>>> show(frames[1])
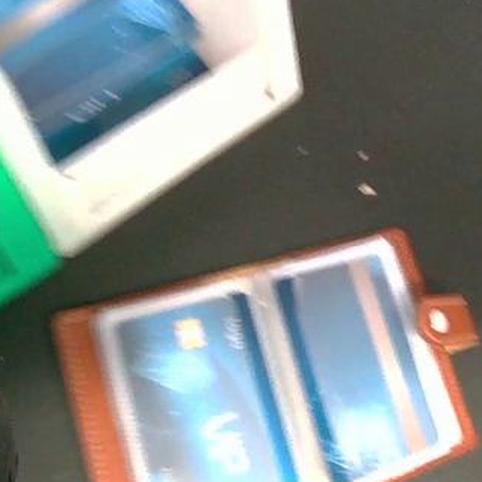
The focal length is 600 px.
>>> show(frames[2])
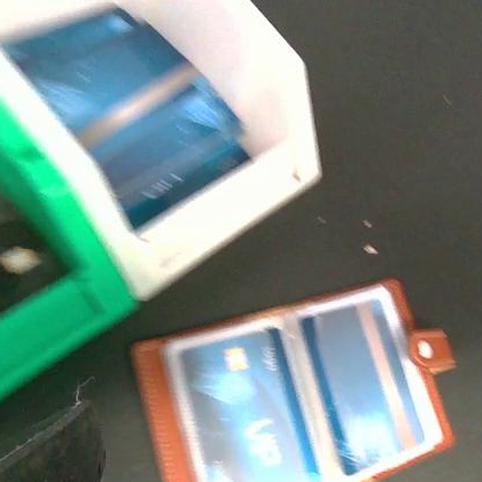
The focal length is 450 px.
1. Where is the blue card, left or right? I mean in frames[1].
right
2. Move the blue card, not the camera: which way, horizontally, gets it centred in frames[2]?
left
